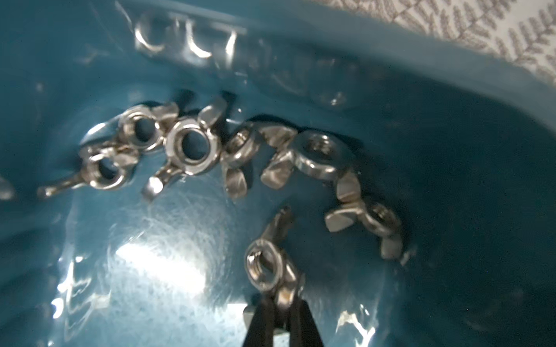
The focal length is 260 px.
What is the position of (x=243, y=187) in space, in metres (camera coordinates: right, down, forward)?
(-0.013, 0.005, 0.099)

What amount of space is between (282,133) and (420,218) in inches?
2.35

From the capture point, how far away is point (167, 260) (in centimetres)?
10.6

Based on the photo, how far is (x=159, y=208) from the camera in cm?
10.2

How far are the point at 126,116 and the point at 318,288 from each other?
3.72 inches

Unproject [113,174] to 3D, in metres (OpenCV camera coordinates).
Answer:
(-0.060, 0.000, 0.097)

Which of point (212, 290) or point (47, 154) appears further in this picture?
point (212, 290)

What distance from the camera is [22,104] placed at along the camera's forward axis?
0.073 meters

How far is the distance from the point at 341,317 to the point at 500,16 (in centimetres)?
12.9

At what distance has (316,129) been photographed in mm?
96

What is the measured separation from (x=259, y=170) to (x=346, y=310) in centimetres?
6.5

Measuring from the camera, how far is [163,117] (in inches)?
3.54

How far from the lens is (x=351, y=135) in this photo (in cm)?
9.6

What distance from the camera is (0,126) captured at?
7.1 cm

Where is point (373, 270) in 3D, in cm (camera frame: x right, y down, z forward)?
(3.9, 3.7, 10.7)

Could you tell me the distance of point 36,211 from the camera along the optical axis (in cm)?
9.3

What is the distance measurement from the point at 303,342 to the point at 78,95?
98 mm

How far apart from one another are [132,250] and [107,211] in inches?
0.67

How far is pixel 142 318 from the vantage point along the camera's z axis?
109 millimetres

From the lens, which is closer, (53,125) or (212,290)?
(53,125)
